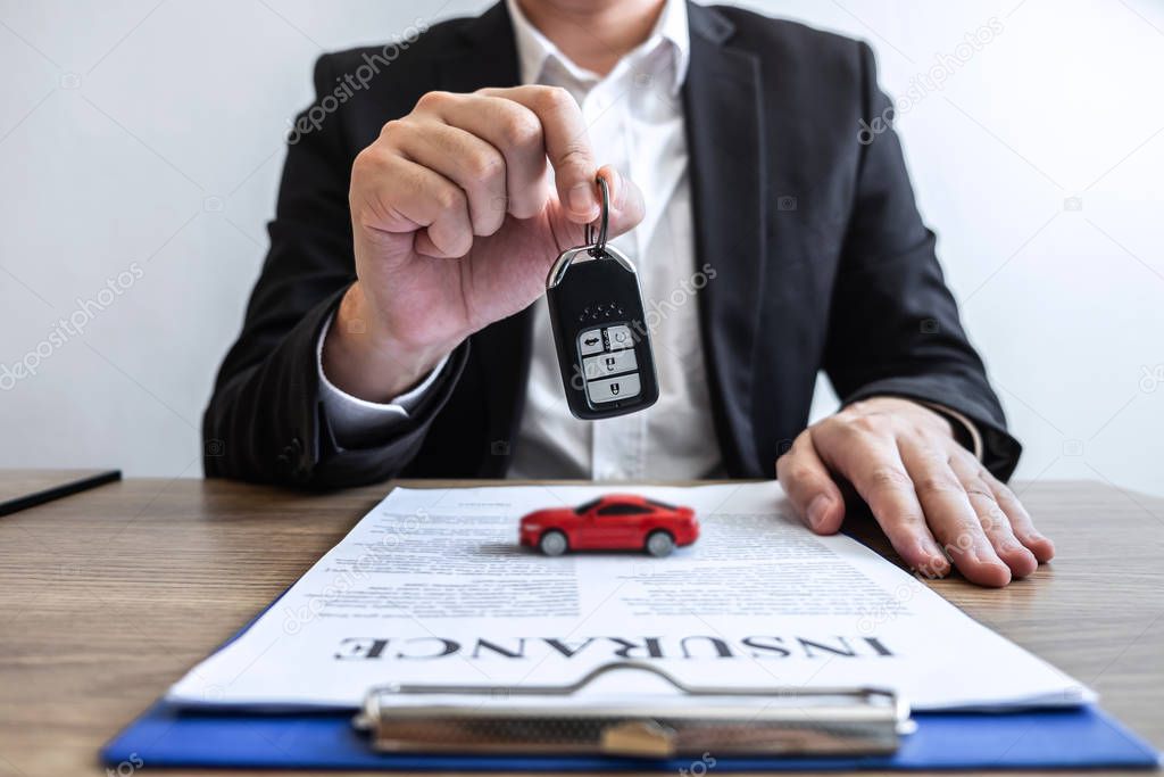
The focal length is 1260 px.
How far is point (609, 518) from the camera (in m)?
0.411
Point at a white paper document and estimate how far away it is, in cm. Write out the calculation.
Pixel: (609, 609)
Endpoints: (190, 671), (1083, 692)
Apparent size = √((1083 − 190)² + (692 − 671)²) = 893 px
Actual size ≈ 24.0 cm
Distance = focal length × actual size ÷ apparent size = 1260 × 24.0 ÷ 893 = 33.9 cm
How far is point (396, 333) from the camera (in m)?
0.512
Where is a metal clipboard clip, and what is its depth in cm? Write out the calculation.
Pixel: (638, 721)
Endpoints: (354, 721), (913, 726)
Apparent size = √((913 − 354)² + (726 − 721)²) = 559 px
Actual size ≈ 12.1 cm
Distance = focal length × actual size ÷ apparent size = 1260 × 12.1 ÷ 559 = 27.3 cm
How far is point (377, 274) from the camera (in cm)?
47.8
